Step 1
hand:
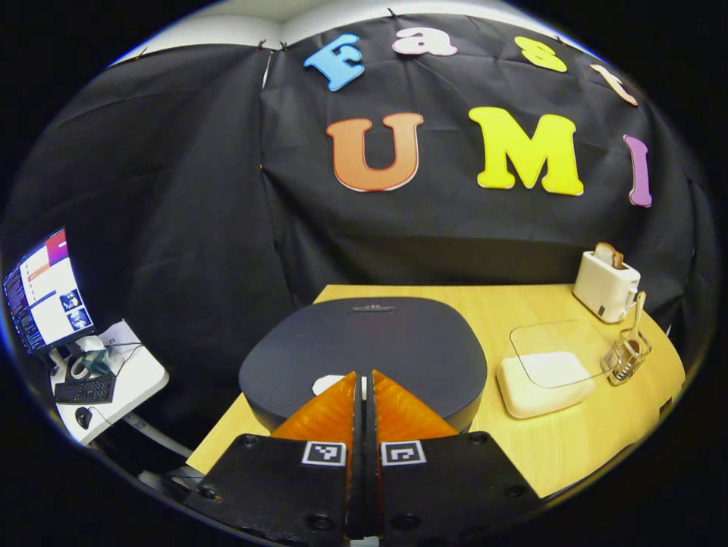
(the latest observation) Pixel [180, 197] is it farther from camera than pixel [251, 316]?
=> No
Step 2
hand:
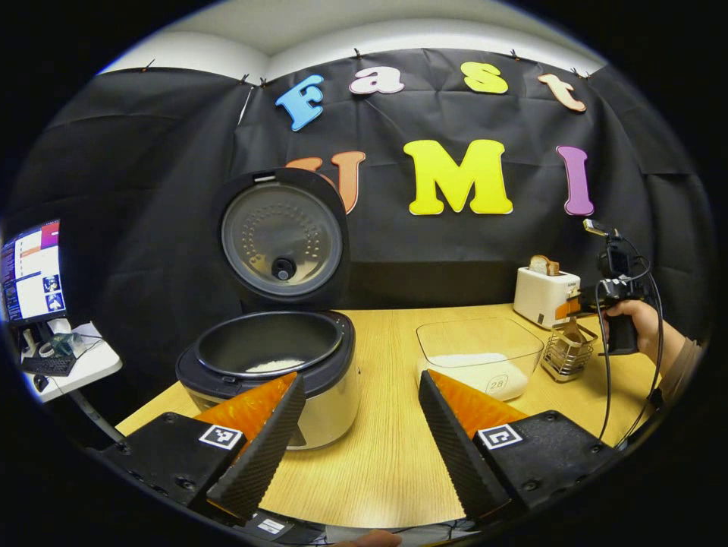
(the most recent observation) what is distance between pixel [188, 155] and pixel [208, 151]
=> 9.6 cm
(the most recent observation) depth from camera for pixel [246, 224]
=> 32.3 cm
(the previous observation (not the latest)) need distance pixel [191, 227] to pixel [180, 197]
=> 12.3 cm
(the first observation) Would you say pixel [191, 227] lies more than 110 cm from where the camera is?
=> No
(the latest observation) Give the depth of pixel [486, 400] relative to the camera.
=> 9.2 cm
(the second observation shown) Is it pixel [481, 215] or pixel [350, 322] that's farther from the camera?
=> Pixel [481, 215]
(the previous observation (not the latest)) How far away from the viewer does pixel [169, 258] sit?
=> 58.7 cm
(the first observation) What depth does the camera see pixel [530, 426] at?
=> 22.0 cm
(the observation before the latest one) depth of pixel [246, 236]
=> 77.5 cm
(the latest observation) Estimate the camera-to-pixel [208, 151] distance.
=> 73.3 cm
